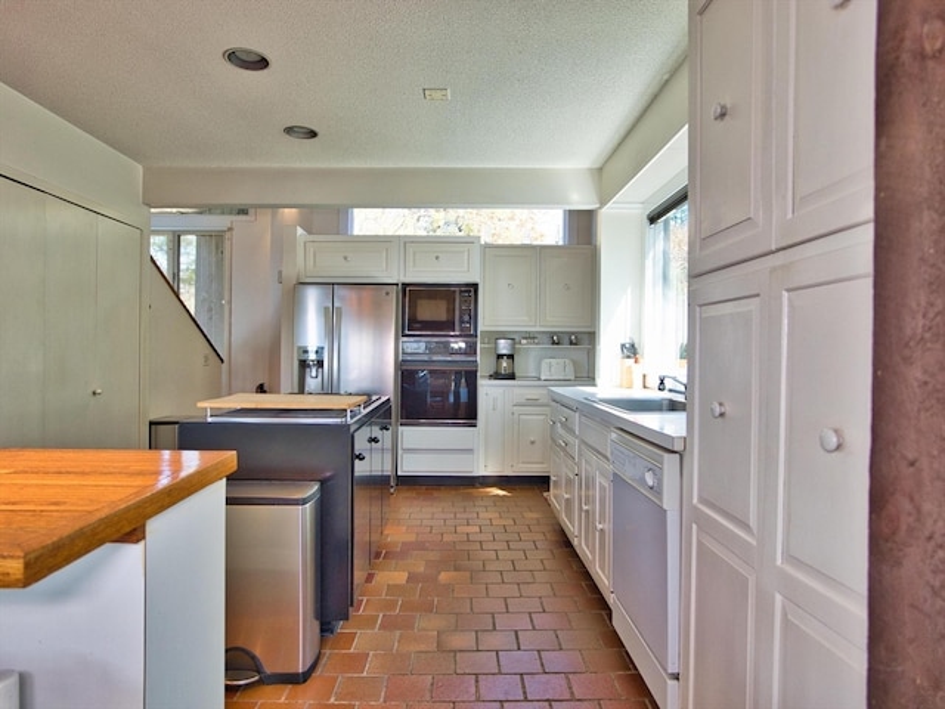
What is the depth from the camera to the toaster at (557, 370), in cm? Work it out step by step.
Edge pixels: (540, 369), (574, 369)
Physical size parallel to the image plane: about 31.3 cm
Size in the image = 574 - 540 = 34 px
Focal length: about 510 px
Depth = focal length * physical size / size in the image = 510 * 31.3 / 34 = 469.5 cm
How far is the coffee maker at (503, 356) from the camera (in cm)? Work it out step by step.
Edge pixels: (504, 337), (504, 379)
Physical size parallel to the image plane: about 39.3 cm
Size in the image = 379 - 337 = 42 px
Depth = focal length * physical size / size in the image = 510 * 39.3 / 42 = 477.2 cm
